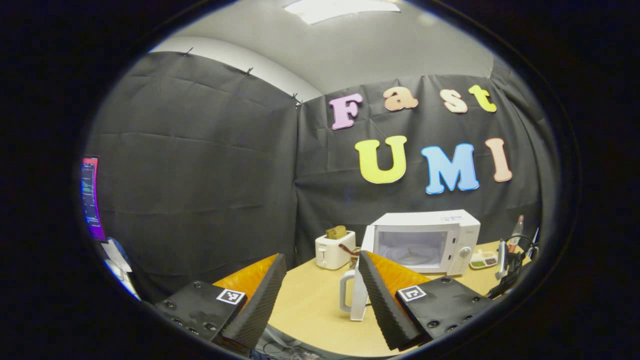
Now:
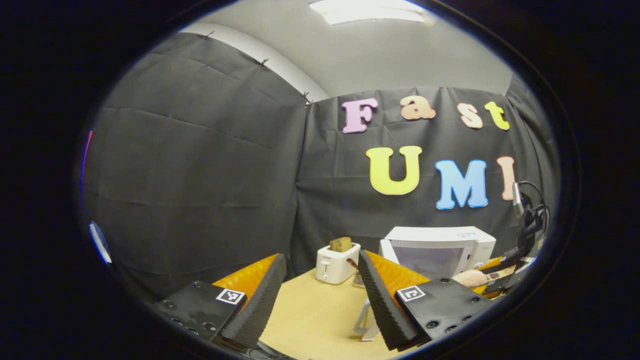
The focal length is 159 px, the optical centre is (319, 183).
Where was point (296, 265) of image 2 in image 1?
[301, 253]
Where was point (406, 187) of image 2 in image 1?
[395, 175]
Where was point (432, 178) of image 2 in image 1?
[420, 165]
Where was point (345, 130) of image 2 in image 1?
[334, 126]
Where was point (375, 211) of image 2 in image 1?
[368, 200]
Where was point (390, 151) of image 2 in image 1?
[376, 142]
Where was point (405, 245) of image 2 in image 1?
[391, 229]
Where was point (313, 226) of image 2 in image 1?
[314, 218]
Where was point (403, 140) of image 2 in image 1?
[388, 131]
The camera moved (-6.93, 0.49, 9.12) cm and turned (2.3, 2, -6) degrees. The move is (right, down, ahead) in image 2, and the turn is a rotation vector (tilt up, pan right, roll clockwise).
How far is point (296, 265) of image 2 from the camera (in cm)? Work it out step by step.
In image 1: (301, 253)
Lens distortion: too large to triangulate
Depth by eye ≈ 103.6 cm
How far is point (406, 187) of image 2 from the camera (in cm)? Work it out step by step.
In image 1: (395, 175)
Lens distortion: too large to triangulate
Depth by eye ≈ 83.6 cm
